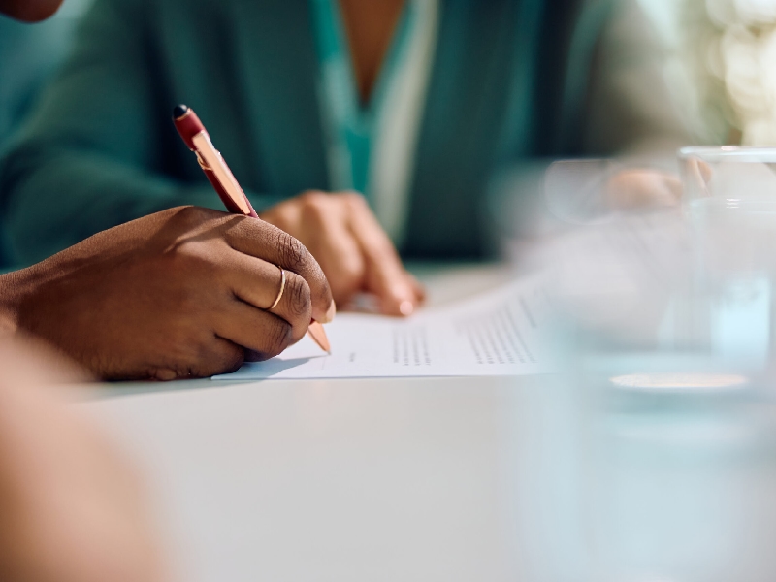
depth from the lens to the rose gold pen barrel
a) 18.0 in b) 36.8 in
a)
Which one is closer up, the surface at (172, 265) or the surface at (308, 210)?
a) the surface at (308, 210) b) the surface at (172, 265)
b)
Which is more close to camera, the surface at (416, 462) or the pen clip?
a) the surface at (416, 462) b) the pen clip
a)
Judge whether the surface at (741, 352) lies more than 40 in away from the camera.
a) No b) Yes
a)
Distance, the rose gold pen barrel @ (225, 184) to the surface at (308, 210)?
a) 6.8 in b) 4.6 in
a)
